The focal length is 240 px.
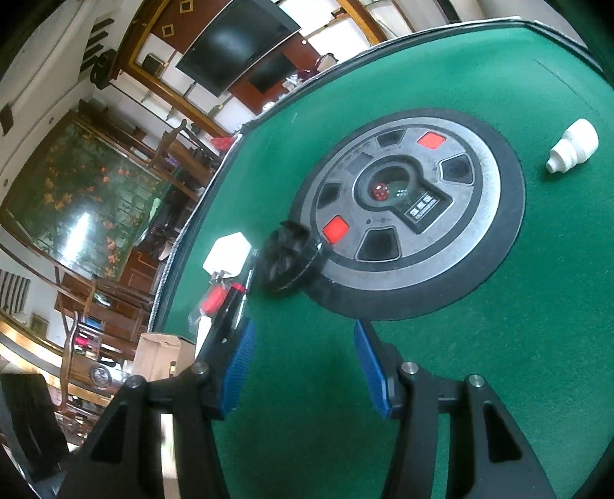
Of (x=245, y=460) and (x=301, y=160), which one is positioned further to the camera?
(x=301, y=160)

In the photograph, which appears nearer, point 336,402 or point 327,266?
point 336,402

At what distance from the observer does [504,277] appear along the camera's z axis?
0.332 feet

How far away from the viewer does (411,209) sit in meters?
0.164

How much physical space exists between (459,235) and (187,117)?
128.32 inches

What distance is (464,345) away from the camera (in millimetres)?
103

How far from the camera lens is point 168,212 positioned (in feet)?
5.188

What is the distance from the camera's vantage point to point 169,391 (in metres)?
0.062

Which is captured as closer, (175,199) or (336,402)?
(336,402)

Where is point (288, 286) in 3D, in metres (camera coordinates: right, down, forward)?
(-0.015, 0.021, 0.195)

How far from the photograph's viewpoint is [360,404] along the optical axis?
0.411 ft

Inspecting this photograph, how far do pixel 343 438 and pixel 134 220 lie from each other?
3.398m

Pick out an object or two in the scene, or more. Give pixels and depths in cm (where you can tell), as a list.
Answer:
- round metal dice hub (406, 207): 16.7 cm
- white plastic fitting (573, 147)

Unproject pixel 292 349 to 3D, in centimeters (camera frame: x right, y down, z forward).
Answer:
(-1.0, 6.9, 17.8)

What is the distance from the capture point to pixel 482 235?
0.392 ft

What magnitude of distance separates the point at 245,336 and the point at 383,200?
0.496ft

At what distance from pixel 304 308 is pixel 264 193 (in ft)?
0.686

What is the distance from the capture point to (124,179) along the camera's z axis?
2429 millimetres
